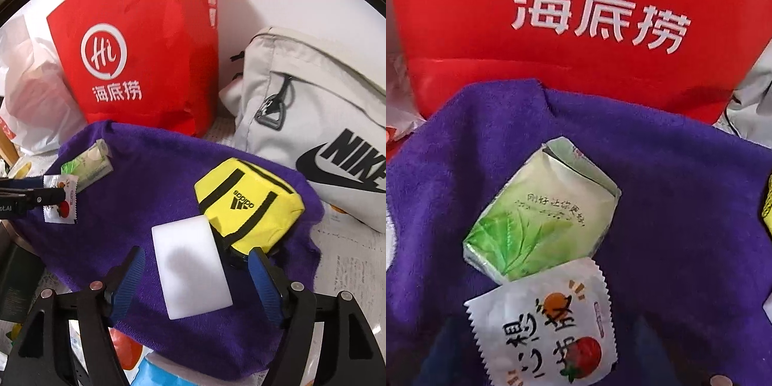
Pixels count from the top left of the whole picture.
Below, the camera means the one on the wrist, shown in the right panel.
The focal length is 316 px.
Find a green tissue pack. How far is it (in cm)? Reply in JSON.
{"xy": [541, 213], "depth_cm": 14.7}
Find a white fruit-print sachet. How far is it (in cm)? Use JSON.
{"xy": [546, 339], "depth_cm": 12.8}
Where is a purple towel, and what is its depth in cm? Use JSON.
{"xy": [680, 242], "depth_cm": 18.6}
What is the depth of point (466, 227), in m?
0.15
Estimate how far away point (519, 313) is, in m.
0.12
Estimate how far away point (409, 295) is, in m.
0.12
